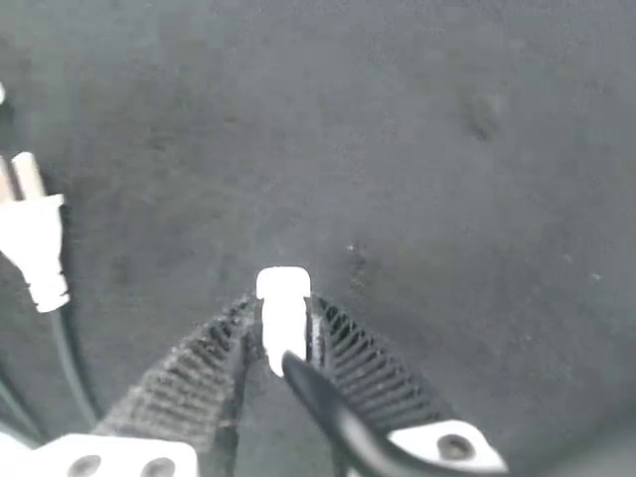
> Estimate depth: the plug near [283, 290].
12.3 cm
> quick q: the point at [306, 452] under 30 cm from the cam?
yep
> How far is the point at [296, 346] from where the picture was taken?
11.6 cm
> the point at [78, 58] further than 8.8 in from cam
nope
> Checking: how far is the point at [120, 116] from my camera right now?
16.5 cm
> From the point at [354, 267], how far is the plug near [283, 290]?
5.8 cm
